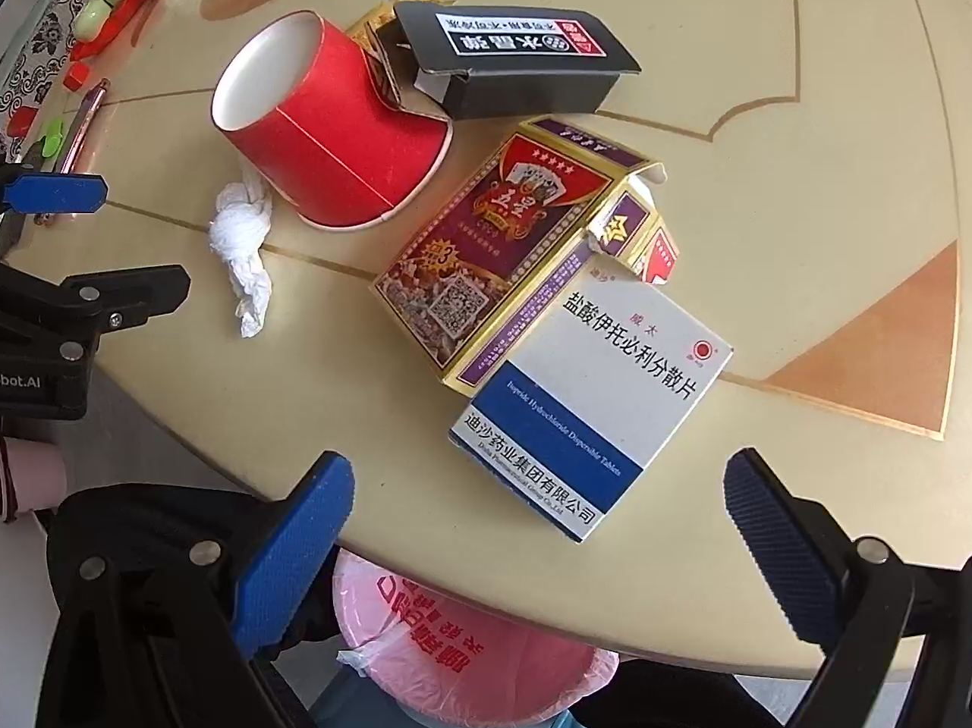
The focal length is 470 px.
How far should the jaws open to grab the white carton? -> 5.8 centimeters
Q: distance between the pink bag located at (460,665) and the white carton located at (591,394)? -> 44.1 centimeters
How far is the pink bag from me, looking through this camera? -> 40.2 centimeters
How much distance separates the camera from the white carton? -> 15.1 centimeters
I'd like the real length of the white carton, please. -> 8.2 centimeters
